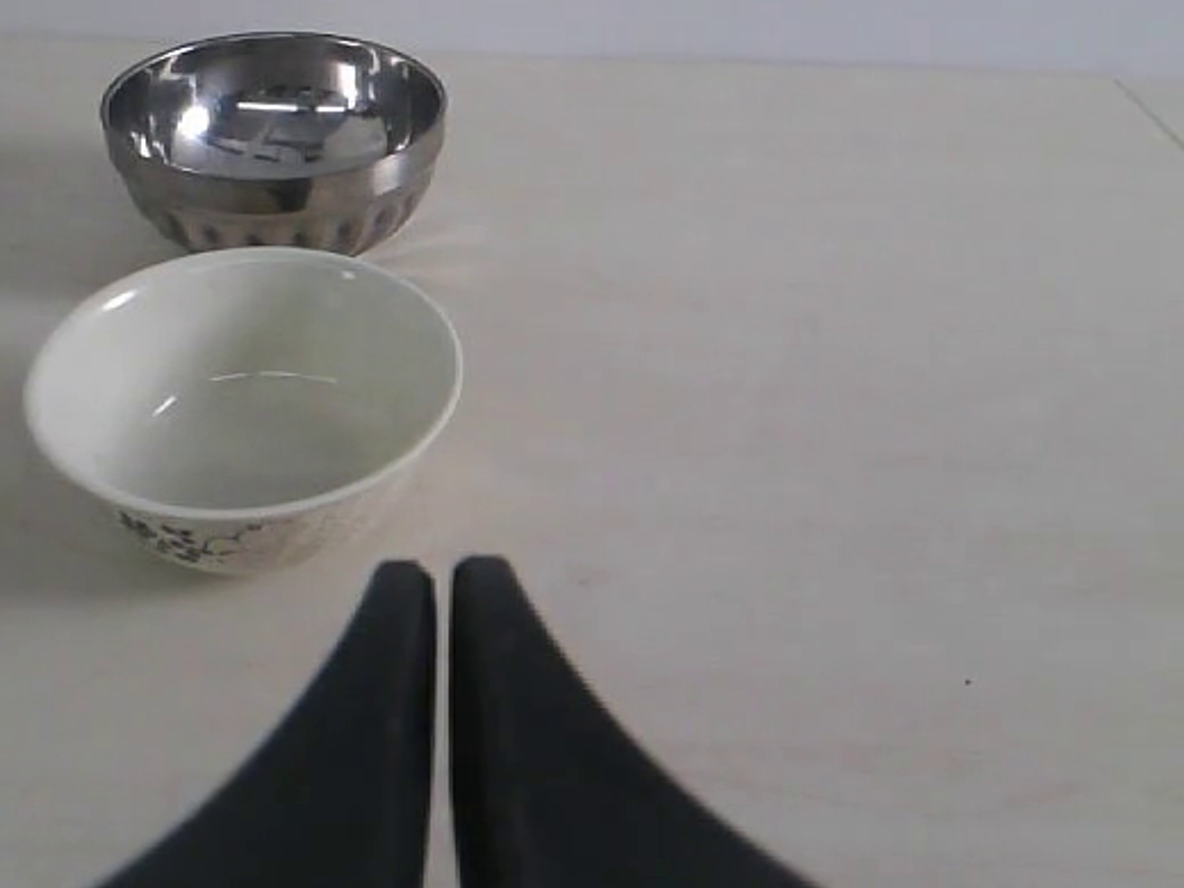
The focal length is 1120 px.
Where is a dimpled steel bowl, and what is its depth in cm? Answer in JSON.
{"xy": [297, 140], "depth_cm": 49.0}
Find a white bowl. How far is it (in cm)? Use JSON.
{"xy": [240, 395], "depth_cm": 39.3}
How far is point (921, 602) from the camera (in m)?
0.34
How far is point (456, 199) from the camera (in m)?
0.53
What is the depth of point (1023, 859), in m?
0.28
